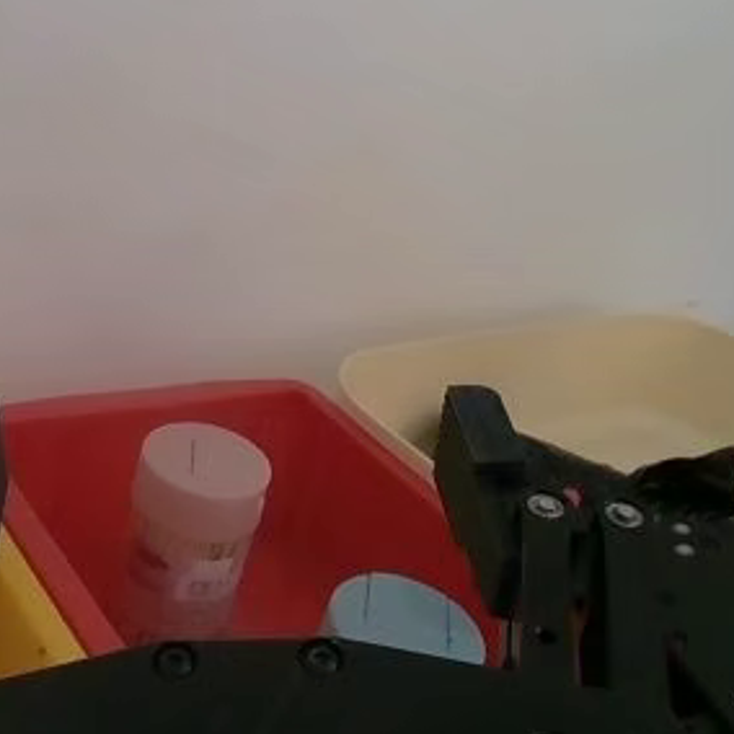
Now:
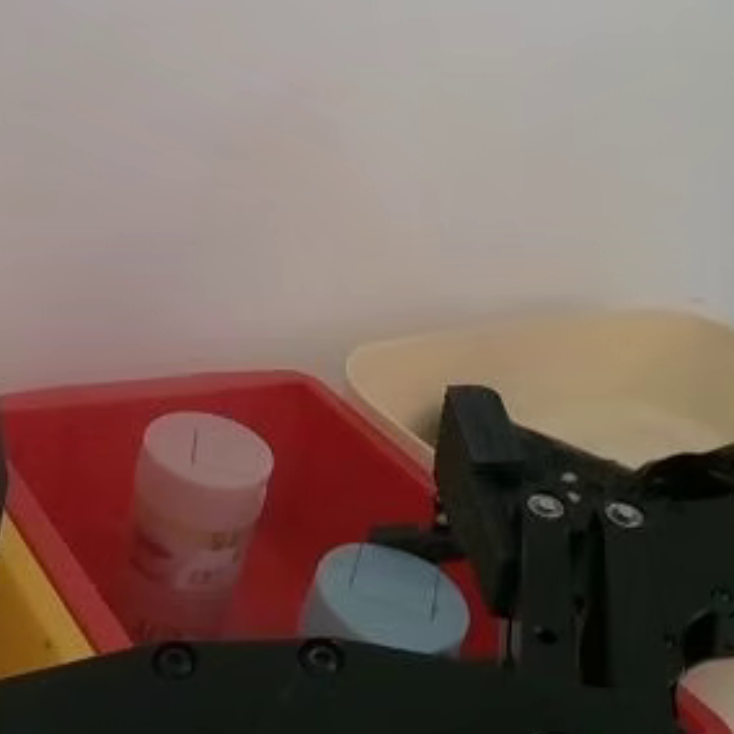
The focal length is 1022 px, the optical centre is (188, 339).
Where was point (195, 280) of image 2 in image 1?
[190, 288]
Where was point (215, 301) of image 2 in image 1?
[211, 309]
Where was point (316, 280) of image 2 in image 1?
[312, 287]
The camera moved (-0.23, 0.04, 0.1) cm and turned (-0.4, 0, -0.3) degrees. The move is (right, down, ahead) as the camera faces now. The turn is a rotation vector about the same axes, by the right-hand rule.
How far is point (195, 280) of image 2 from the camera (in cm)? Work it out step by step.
In image 1: (190, 288)
Lens distortion: small
Corrected for the turn = (190, 288) rotated by (0.4, 0, 0.3) degrees = (190, 281)
Parallax in x = 190 − 195 = -5 px, too small to triangulate
Depth ≈ 49.5 cm
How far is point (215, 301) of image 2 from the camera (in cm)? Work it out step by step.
In image 1: (211, 309)
Lens distortion: small
Corrected for the turn = (211, 309) rotated by (0.4, 0, 0.3) degrees = (211, 302)
Parallax in x = 211 − 215 = -4 px, too small to triangulate
Depth ≈ 50.9 cm
